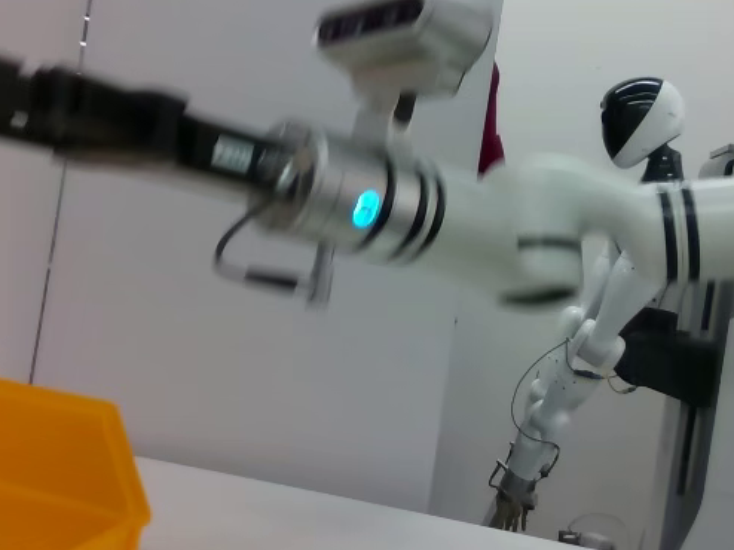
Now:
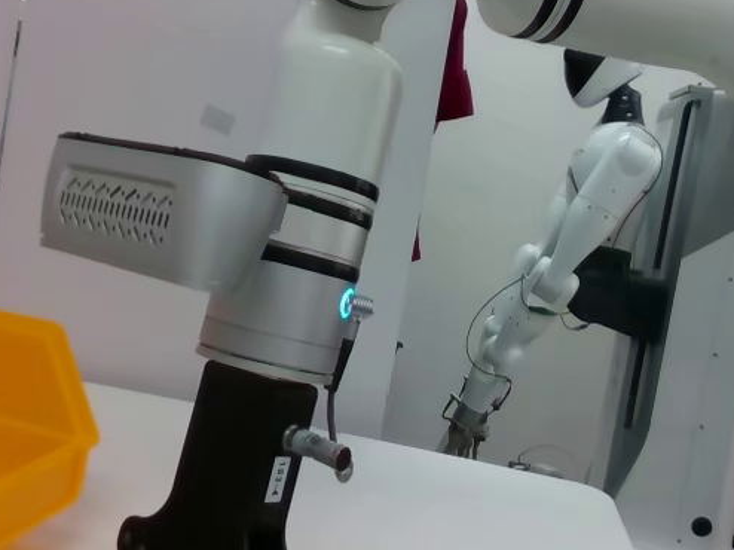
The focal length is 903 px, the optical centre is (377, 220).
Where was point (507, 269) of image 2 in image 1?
[552, 334]
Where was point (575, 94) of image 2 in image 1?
[614, 155]
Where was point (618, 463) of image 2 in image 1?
[672, 531]
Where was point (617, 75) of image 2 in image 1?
[656, 134]
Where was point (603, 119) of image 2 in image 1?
[644, 179]
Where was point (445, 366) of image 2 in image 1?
[490, 431]
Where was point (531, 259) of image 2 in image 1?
[575, 321]
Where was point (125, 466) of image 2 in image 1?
[175, 542]
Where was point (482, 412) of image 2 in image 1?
[529, 480]
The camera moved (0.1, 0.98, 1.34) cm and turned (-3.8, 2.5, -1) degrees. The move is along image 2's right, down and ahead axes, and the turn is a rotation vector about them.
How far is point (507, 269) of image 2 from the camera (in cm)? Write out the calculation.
Same point in image 1: (552, 334)
Lens distortion: small
Corrected for the turn = (552, 334) rotated by (3.8, -2.5, 1) degrees = (509, 276)
Disparity in y = 276 - 269 = 7 px, too small to triangulate
Depth ≈ 252.5 cm
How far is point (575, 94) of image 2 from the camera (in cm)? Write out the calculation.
Same point in image 1: (614, 155)
Lens distortion: small
Corrected for the turn = (614, 155) rotated by (3.8, -2.5, 1) degrees = (575, 99)
Disparity in y = 99 - 94 = 5 px, too small to triangulate
Depth ≈ 207.4 cm
